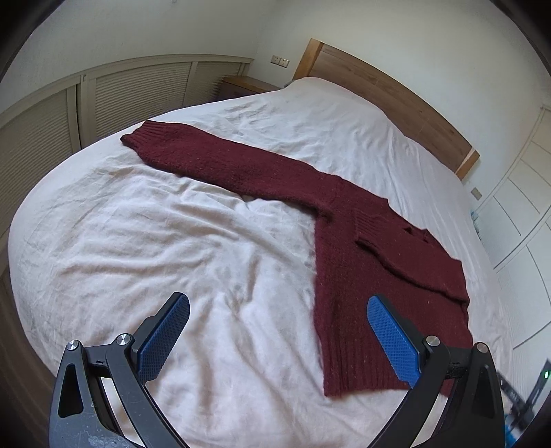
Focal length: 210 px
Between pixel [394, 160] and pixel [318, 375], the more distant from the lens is pixel [394, 160].
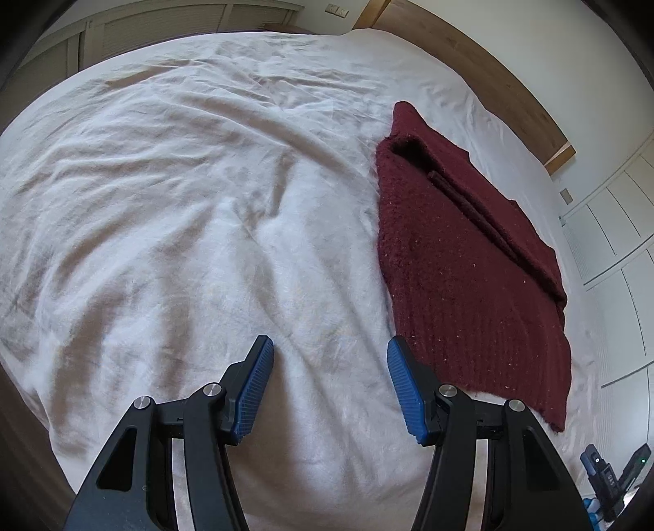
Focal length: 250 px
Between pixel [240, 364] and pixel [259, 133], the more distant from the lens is pixel [259, 133].
